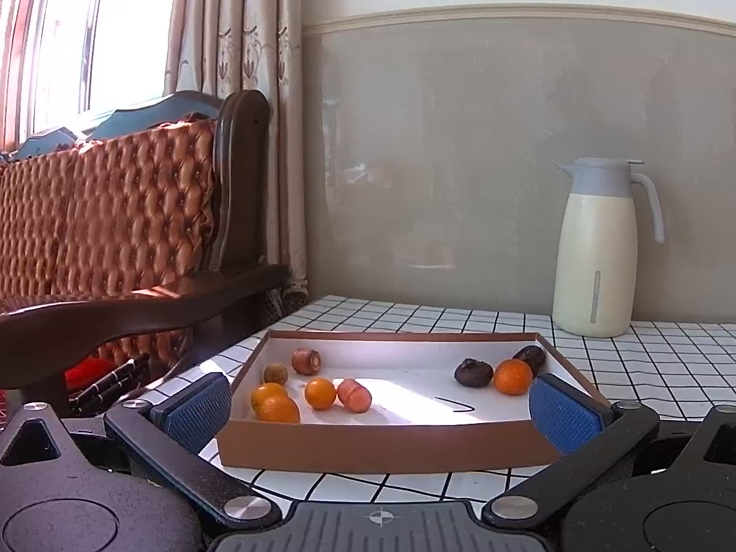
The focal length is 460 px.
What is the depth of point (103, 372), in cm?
68.2
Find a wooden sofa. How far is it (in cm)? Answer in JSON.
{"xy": [79, 238], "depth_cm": 85.9}
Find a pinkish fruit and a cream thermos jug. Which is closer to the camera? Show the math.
Pinkish fruit: pixel (353, 394), depth ~ 42.2 cm
Cream thermos jug: pixel (595, 251), depth ~ 61.8 cm
Compare the depths: 42.2 < 61.8
Answer: pinkish fruit
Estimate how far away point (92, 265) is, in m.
0.824
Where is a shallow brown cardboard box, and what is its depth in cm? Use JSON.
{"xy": [383, 446], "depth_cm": 32.8}
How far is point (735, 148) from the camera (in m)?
0.621
